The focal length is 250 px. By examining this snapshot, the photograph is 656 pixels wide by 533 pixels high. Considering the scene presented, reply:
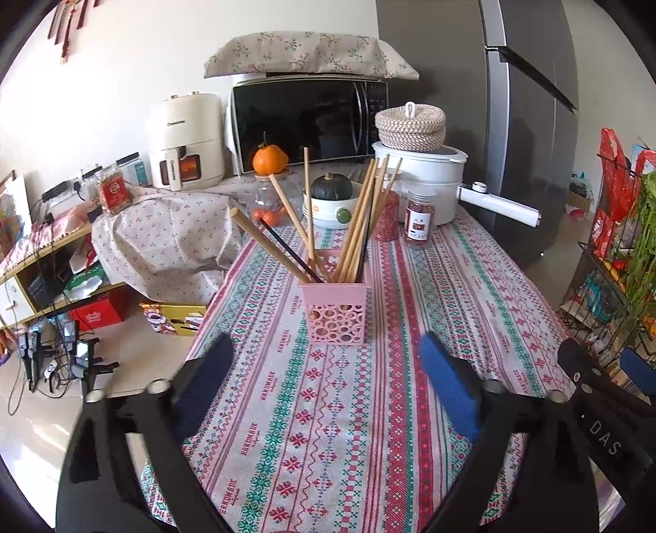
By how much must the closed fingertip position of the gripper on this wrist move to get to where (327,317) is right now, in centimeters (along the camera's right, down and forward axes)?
(0.0, 2.3, 16.0)

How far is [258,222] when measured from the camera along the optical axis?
0.619m

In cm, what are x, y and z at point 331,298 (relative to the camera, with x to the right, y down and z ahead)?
(0.4, 3.3, 27.1)

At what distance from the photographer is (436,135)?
458 mm

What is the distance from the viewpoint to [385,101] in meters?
0.636

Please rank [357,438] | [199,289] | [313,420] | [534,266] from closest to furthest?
[357,438], [313,420], [199,289], [534,266]

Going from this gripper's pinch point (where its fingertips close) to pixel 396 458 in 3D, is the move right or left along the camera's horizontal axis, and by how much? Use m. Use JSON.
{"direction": "right", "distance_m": 0.066}

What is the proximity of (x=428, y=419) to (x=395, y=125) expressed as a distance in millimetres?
506

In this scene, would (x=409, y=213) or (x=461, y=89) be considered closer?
(x=409, y=213)

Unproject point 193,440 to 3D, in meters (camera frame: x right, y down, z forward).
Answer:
(-0.145, 0.187, 0.196)

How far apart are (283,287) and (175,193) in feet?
1.525

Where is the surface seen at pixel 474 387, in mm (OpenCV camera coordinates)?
(51, 42, 70)

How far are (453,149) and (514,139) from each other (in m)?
0.205

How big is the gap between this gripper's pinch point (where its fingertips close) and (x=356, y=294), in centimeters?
13.8

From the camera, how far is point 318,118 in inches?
24.08

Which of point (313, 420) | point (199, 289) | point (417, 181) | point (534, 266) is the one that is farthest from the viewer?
point (534, 266)

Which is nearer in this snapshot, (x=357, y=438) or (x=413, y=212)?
(x=357, y=438)

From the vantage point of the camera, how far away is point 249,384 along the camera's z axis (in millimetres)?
267

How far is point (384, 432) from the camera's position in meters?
0.212

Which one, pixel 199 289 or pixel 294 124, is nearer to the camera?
pixel 294 124

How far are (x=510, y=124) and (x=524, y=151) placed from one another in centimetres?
13.5

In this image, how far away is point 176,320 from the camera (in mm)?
682

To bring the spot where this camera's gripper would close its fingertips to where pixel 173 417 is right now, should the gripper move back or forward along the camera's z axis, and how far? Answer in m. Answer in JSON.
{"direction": "back", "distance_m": 0.072}

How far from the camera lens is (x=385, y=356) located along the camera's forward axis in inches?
11.64

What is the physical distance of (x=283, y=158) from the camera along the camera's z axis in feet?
1.782

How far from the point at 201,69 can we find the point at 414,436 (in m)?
1.137

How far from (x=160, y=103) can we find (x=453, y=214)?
2.809 ft
